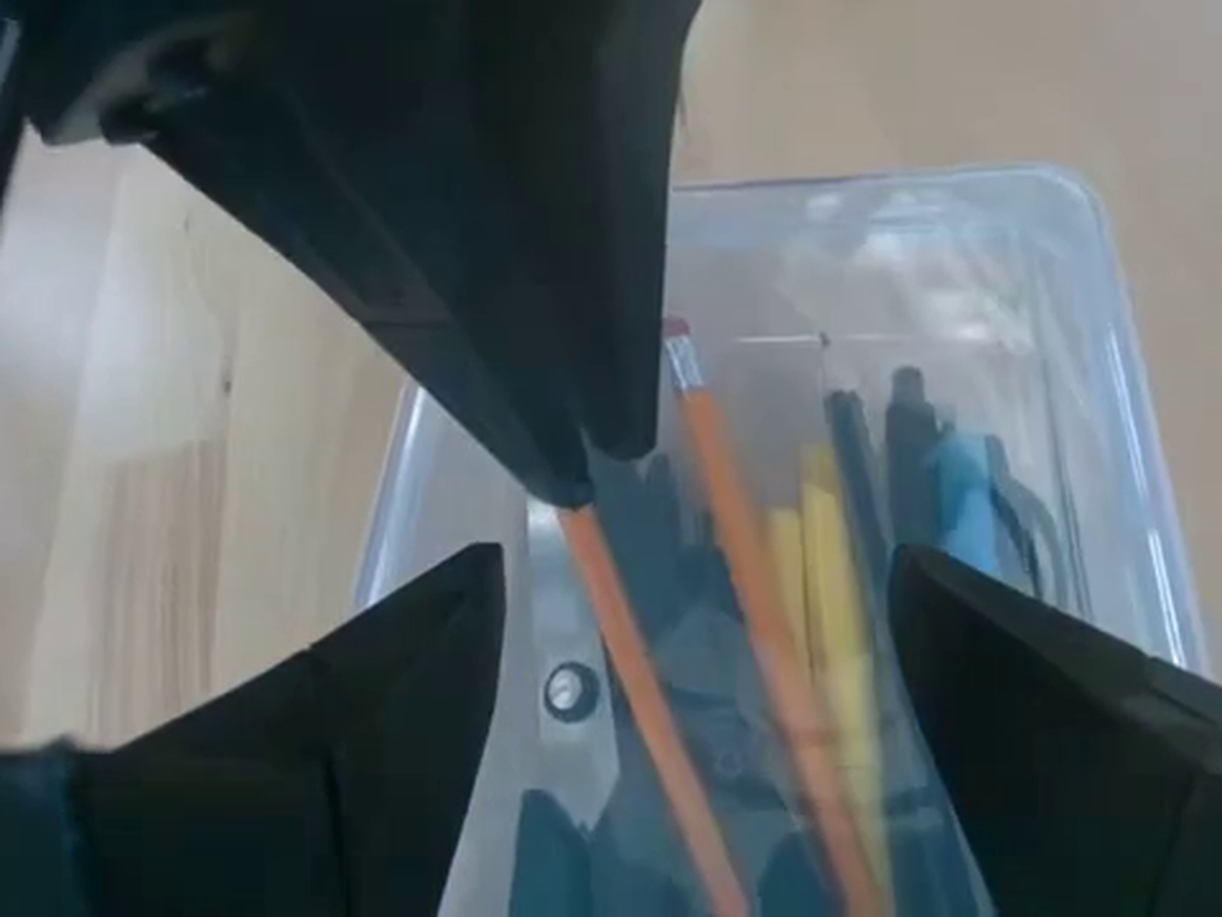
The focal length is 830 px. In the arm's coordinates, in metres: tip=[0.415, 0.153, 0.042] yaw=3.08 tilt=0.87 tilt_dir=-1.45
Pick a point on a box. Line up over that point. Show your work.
Box: pixel (683, 790)
Where the gripper would land: (737, 671)
Error right in the image ≈ -0.010 m
Error up in the image ≈ -0.020 m
Image right, in the arm's axes = (cos(yaw), sin(yaw)) = (cos(3.08), sin(3.08)) = (-0.998, 0.062)
Image up, in the arm's axes = (-sin(yaw), cos(yaw)) = (-0.062, -0.998)
Move = error right × image right + error up × image up = -0.010 × (-0.998, 0.062) + (-0.020) × (-0.062, -0.998) = (0.011, 0.019) m
Target = tip + move = (0.415, 0.153) + (0.011, 0.019) = (0.426, 0.172) m
Length of the move = √(0.011² + 0.019²) = 0.022 m
Lined up before moving (within 0.02 m)? 0.022 ≥ 0.02, so no
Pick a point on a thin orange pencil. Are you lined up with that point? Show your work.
Thin orange pencil: pixel (645, 689)
Where the gripper would land: (737, 671)
Error right in the image ≈ -0.016 m
Error up in the image ≈ -0.003 m
Image right, in the arm's axes = (cos(yaw), sin(yaw)) = (cos(3.08), sin(3.08)) = (-0.998, 0.062)
Image up, in the arm's axes = (-sin(yaw), cos(yaw)) = (-0.062, -0.998)
Move = error right × image right + error up × image up = -0.016 × (-0.998, 0.062) + (-0.003) × (-0.062, -0.998) = (0.016, 0.002) m
Target = tip + move = (0.415, 0.153) + (0.016, 0.002) = (0.431, 0.155) m
Length of the move = √(0.016² + 0.002²) = 0.016 m
Lined up (within 0.02 m)? 0.016 < 0.02, so yes
